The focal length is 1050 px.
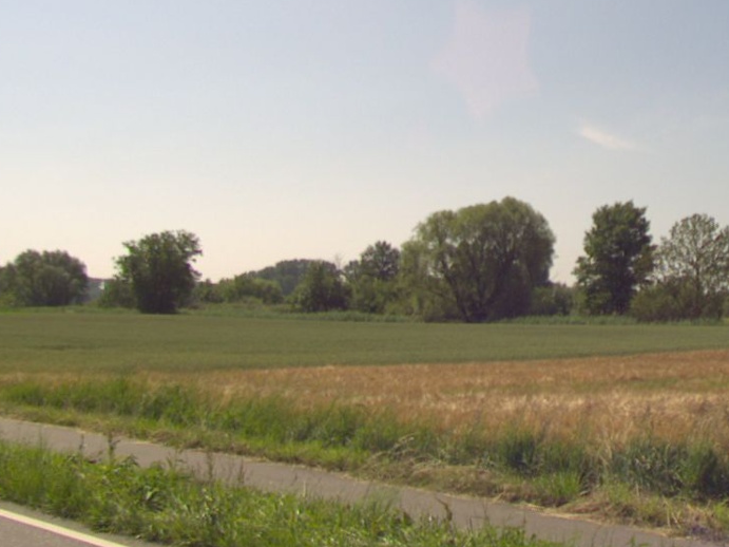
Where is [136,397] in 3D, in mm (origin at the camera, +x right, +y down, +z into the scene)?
(-3505, 1879, 16993)

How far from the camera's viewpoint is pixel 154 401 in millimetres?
16507

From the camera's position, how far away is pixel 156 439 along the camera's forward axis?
14.2 meters

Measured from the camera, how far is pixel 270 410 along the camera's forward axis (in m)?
14.5

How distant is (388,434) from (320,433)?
1215 mm

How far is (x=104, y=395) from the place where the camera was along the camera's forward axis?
1720 cm

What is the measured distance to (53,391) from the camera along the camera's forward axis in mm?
18988

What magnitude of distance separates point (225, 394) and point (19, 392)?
4.30 metres

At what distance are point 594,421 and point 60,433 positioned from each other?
753cm

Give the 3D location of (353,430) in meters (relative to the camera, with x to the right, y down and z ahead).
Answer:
(-0.09, 1.87, 13.10)

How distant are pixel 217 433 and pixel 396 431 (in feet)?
10.8

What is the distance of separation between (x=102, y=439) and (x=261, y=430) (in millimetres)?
2261

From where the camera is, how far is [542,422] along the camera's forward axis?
11.9m

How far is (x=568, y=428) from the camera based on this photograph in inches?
447

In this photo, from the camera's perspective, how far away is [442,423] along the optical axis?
12.3 meters

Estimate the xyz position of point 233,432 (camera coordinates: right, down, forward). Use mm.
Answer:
(-1708, 2068, 14441)

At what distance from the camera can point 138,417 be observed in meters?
16.3
